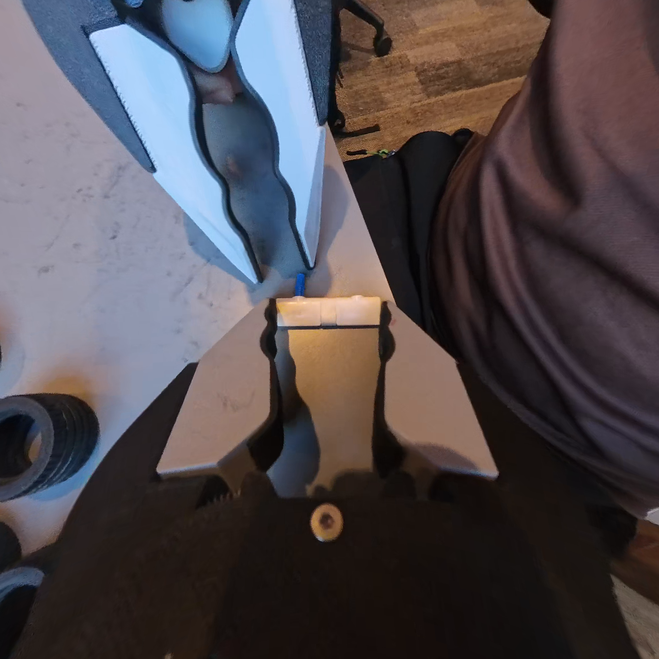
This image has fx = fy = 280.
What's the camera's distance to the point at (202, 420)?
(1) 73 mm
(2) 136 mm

(1)

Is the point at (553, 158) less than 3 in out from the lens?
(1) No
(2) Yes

(1)

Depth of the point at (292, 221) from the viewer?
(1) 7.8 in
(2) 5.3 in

(2)

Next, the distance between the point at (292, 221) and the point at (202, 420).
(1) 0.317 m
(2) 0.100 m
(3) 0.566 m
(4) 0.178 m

(2)

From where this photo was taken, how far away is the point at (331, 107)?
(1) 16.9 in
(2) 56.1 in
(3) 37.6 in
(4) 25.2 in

(3)

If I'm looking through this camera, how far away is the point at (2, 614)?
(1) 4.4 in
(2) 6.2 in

(1)

